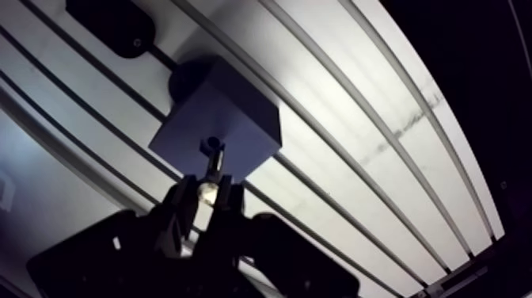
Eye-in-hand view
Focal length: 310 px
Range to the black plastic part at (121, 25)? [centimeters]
22.8 centimeters

